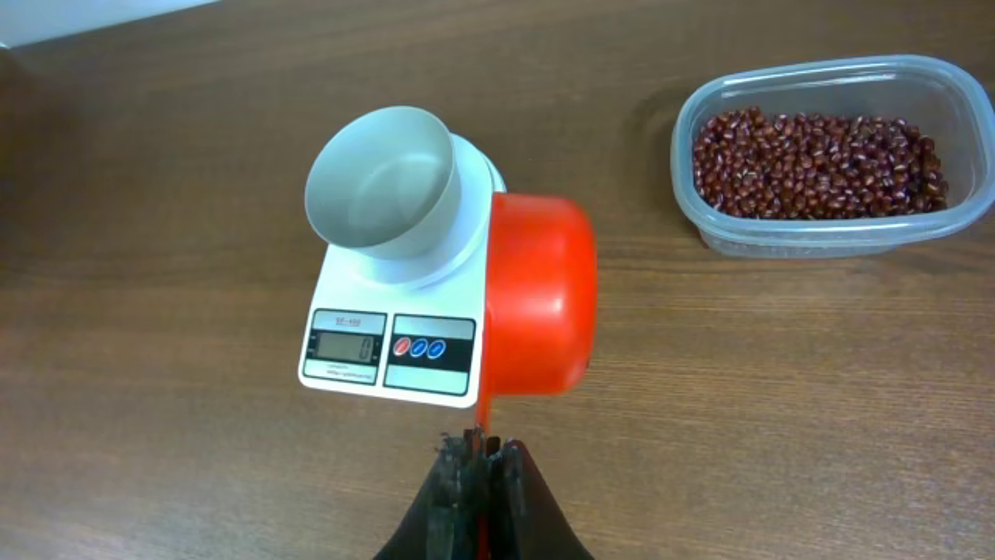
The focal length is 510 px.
Is 50 cm more than the distance from the fingertips to the display?
1. No
2. Yes
2
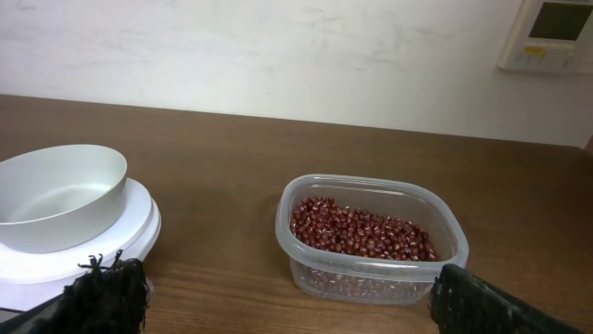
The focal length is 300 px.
Is 20 cm more than the distance from the fingertips to the bowl at <62, 181>?
1. No
2. Yes
1
